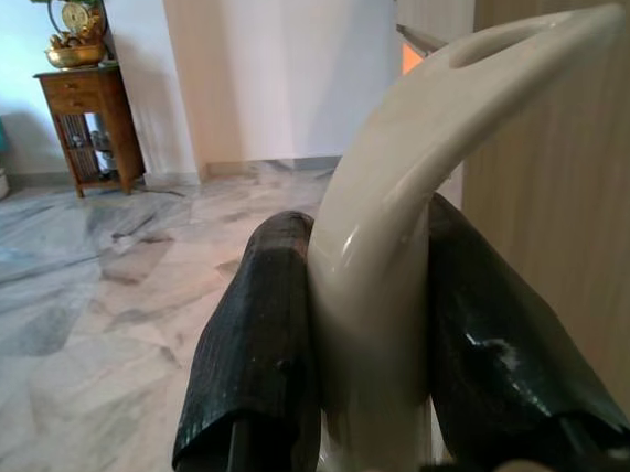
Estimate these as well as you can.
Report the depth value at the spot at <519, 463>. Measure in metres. about 0.071 m
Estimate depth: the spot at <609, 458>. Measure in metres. about 0.068 m
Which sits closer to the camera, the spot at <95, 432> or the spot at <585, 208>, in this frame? the spot at <585, 208>
